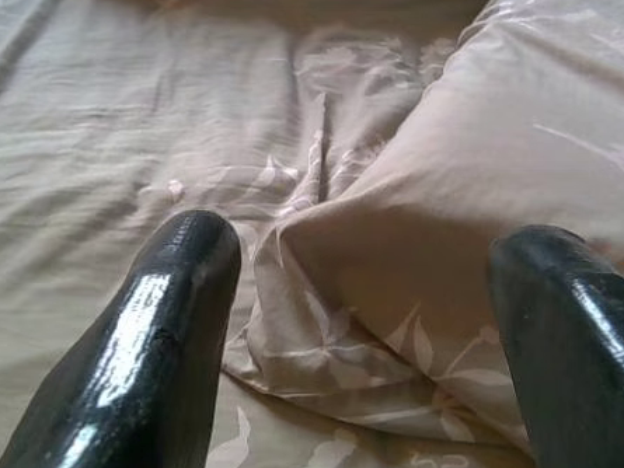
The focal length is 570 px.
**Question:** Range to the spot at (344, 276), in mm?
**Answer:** 328mm.

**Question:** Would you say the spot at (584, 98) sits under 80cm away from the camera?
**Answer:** Yes

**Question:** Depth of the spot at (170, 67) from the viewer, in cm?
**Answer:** Looks like 56.3cm.

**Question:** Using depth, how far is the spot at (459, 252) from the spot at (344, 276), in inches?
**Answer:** Around 2.7in, point to point.

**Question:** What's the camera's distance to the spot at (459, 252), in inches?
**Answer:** Its depth is about 11.8in.

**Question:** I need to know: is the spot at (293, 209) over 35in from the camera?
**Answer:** No

